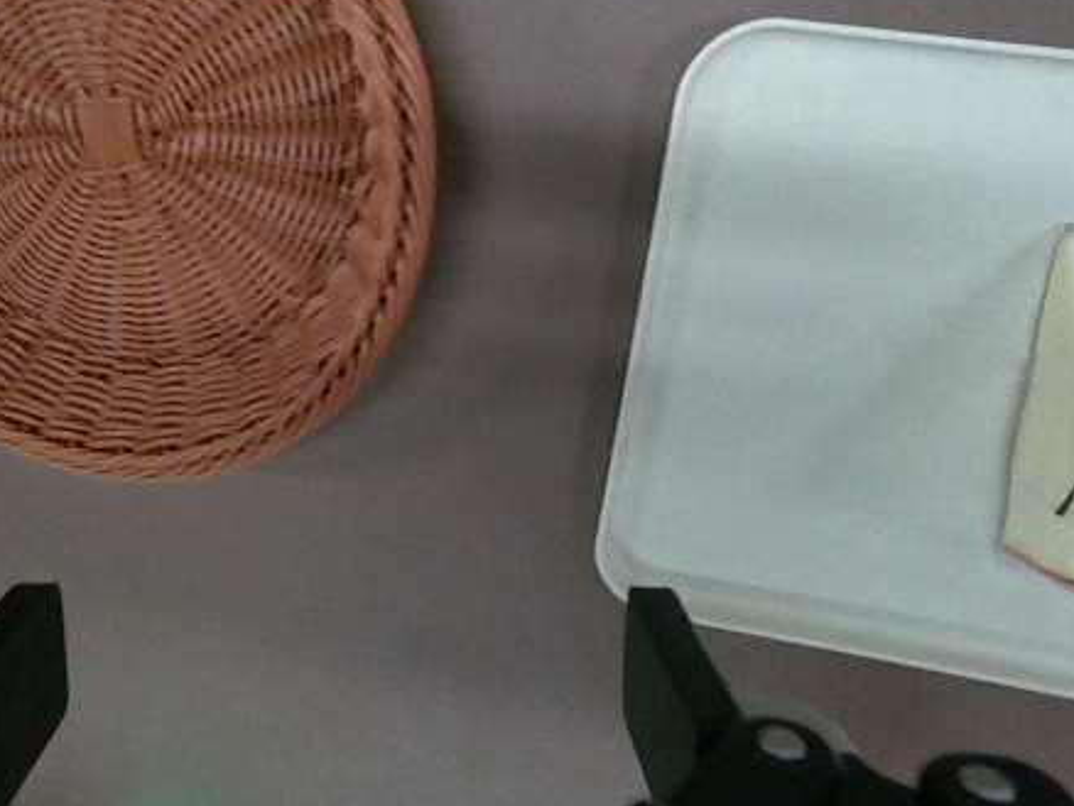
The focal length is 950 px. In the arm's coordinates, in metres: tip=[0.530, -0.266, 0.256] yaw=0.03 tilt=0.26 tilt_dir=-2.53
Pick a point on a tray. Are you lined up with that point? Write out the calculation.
Tray: at (871, 187)
Spot straight below the gripper: (521, 236)
Error right in the picture ≈ 0.135 m
Error up in the picture ≈ 0.027 m
Picture right, in the arm's axes = (cos(yaw), sin(yaw)) = (cos(0.03), sin(0.03)) = (1.000, 0.030)
Picture up, in the arm's axes = (-sin(yaw), cos(yaw)) = (-0.030, 1.000)
Move = error right * picture right + error up * picture up = 0.135 * (1.000, 0.030) + 0.027 * (-0.030, 1.000) = (0.134, 0.031) m
New position = tip + move = (0.530, -0.266) + (0.134, 0.031) = (0.664, -0.235) m
Length of the move = sqrt(0.134^2 + 0.031^2) = 0.138 m
Lined up (within 0.02 m)? 0.138 >= 0.02, so no
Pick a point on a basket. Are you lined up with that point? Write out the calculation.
Basket: at (91, 84)
Spot straight below the gripper: (521, 236)
Error right in the picture ≈ -0.184 m
Error up in the picture ≈ 0.062 m
Picture right, in the arm's axes = (cos(yaw), sin(yaw)) = (cos(0.03), sin(0.03)) = (1.000, 0.030)
Picture up, in the arm's axes = (-sin(yaw), cos(yaw)) = (-0.030, 1.000)
Move = error right * picture right + error up * picture up = -0.184 * (1.000, 0.030) + 0.062 * (-0.030, 1.000) = (-0.186, 0.056) m
New position = tip + move = (0.530, -0.266) + (-0.186, 0.056) = (0.344, -0.210) m
Length of the move = sqrt((-0.186)^2 + 0.056^2) = 0.194 m
Lined up (within 0.02 m)? 0.194 >= 0.02, so no
